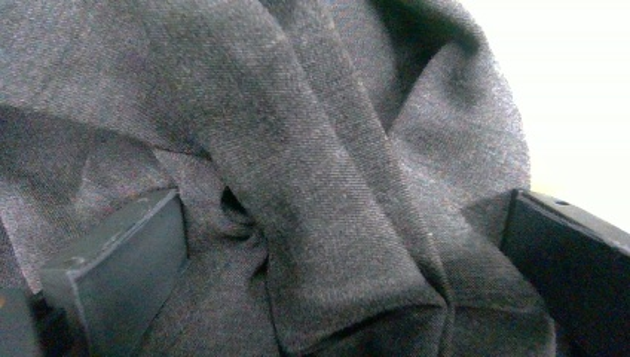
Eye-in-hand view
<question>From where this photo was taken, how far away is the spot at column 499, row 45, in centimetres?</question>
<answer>19.4</answer>
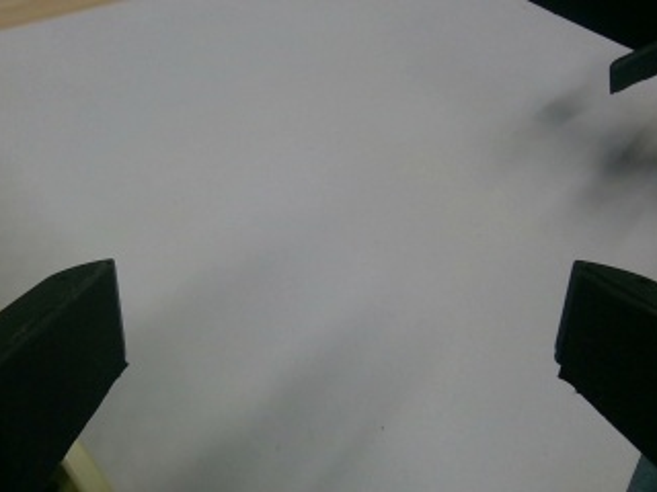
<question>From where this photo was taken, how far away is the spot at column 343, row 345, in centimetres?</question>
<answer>24.3</answer>
